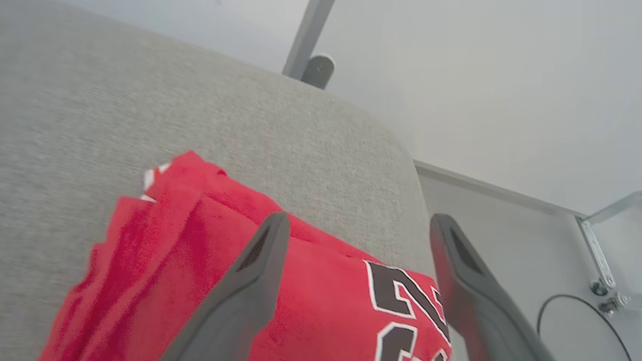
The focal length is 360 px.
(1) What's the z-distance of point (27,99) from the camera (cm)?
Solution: 23.6 centimeters.
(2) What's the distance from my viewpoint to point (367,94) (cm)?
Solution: 67.9 centimeters.
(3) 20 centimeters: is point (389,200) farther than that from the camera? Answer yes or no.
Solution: Yes.
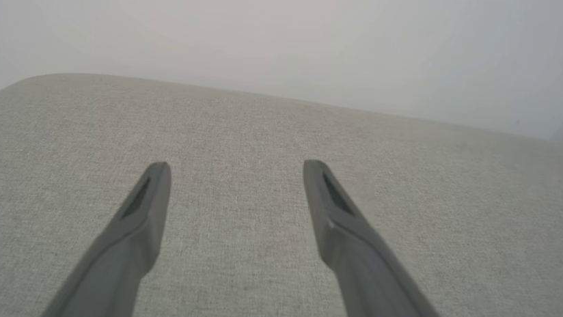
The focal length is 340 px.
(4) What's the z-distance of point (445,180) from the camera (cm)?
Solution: 34.5 centimeters.
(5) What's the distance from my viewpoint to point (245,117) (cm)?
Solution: 38.5 centimeters.
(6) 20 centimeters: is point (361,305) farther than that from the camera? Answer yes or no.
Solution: No.
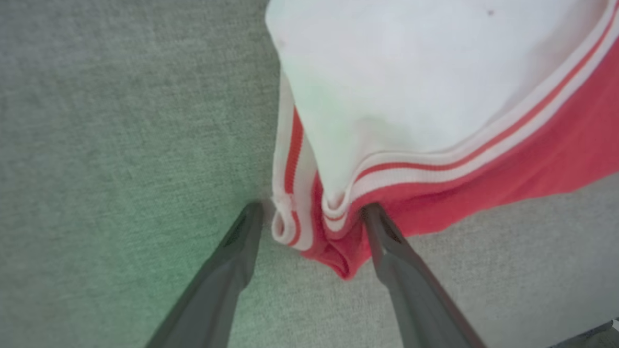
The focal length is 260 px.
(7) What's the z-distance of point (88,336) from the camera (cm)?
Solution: 11.0 centimeters.
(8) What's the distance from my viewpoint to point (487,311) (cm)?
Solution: 14.1 centimeters.
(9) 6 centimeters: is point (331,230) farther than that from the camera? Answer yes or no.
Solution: Yes.
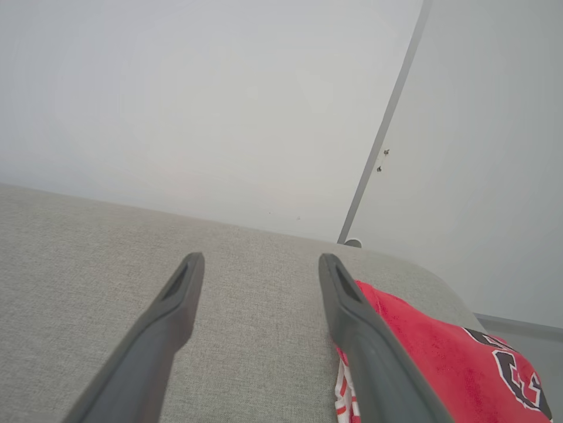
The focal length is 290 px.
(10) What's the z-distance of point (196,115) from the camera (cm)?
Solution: 53.3 centimeters.
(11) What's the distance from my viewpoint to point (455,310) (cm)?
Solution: 39.3 centimeters.
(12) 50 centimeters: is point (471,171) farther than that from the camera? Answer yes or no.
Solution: Yes.
